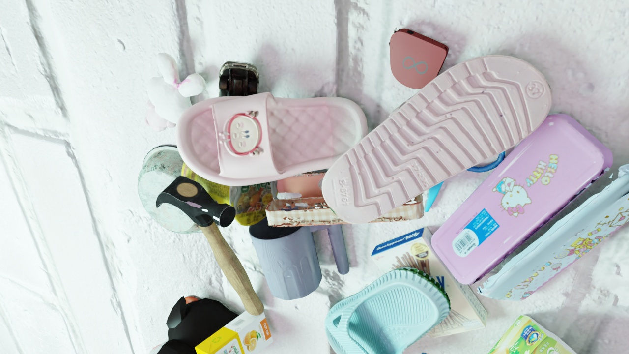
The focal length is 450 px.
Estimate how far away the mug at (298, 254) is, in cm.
62.6
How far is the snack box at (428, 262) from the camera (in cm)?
58.7
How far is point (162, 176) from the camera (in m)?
0.684
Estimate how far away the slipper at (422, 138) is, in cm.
46.3
